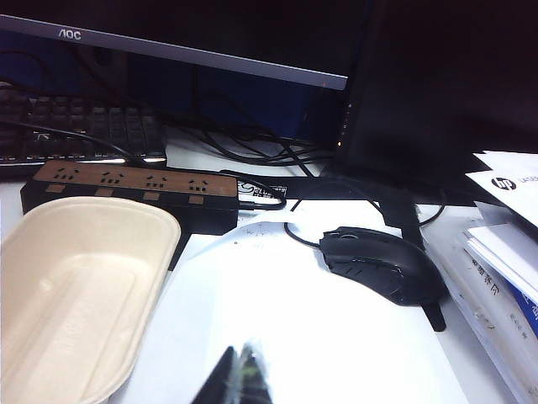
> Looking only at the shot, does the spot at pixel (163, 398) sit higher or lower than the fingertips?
Lower
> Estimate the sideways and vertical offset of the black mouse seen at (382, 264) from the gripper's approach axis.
Right 4.0 in; down 5.8 in
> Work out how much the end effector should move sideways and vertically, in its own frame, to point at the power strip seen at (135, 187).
Left 5.2 in; down 4.0 in
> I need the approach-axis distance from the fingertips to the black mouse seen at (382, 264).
Roughly 8.0 in
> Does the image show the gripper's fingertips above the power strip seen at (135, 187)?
No
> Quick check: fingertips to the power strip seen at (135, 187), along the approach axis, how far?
Roughly 10.3 in
